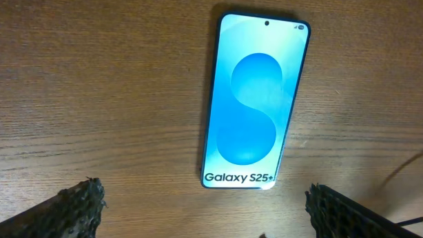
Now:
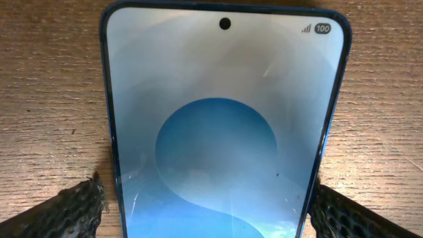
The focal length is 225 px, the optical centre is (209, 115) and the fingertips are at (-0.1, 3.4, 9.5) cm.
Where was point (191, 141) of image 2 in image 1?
[248, 71]
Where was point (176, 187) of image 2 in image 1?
[236, 94]
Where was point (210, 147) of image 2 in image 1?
[255, 75]
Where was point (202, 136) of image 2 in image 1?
[253, 70]
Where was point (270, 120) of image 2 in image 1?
[280, 64]
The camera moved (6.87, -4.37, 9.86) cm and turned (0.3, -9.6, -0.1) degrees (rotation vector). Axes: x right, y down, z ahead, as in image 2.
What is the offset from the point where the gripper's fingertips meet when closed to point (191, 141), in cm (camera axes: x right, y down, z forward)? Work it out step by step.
Same point in image 1: (248, 71)
Lens distortion: small
Corrected for the turn = (248, 71) rotated by (-0.3, 9.6, 0.1) degrees = (288, 70)
Shift in x = 288 - 191 = 97 px
Pixels from centre = 288 - 209 = 79 px
Depth = (focal length * move right - pixels from centre * move ahead) / shift = (225 * 6.87 - 79 * 9.86) / 97 = (1545.75 - 778.94) / 97 = 766.81 / 97 = 7.9 cm
Right of the camera = (x - centre x) * depth / focal length = (191 - 209) * 7.9 / 225 = -0.6 cm
Down from the camera = (y - centre y) * depth / focal length = (141 - 115) * 7.9 / 225 = 0.9 cm
Offset = (right, down, depth) - fingertips = (-0.6, 0.9, 7.9) - (-0.1, 3.4, 9.5) = (-0.5, -2.5, -1.6) cm
Between the fingers? no
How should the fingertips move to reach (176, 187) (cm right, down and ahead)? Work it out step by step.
Same point in image 1: (236, 94)
Lens distortion: small
Corrected for the turn = (236, 94) rotated by (-0.3, 9.6, 0.1) degrees = (275, 95)
Shift in x = 275 - 176 = 99 px
Pixels from centre = 275 - 209 = 66 px
Depth = (focal length * move right - pixels from centre * move ahead) / shift = (225 * 6.87 - 66 * 9.86) / 99 = (1545.75 - 650.76) / 99 = 894.99 / 99 = 9.0 cm
Right of the camera = (x - centre x) * depth / focal length = (176 - 209) * 9.0 / 225 = -1.3 cm
Down from the camera = (y - centre y) * depth / focal length = (187 - 115) * 9.0 / 225 = 2.9 cm
Offset = (right, down, depth) - fingertips = (-1.3, 2.9, 9.0) - (-0.1, 3.4, 9.5) = (-1.2, -0.5, -0.5) cm
Between the fingers? yes
